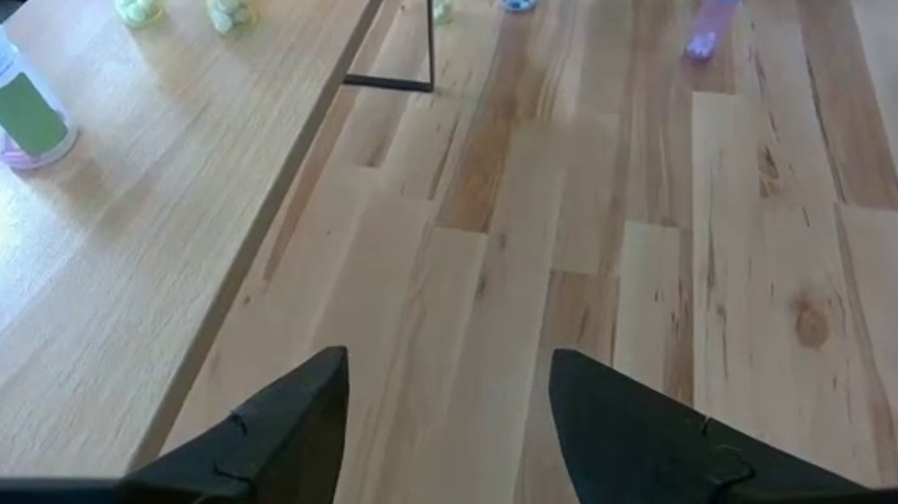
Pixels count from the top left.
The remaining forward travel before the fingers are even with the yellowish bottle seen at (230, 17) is 7.8 in.
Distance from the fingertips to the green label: 8.1 in.
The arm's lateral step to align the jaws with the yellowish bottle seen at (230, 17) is 3.9 in left.
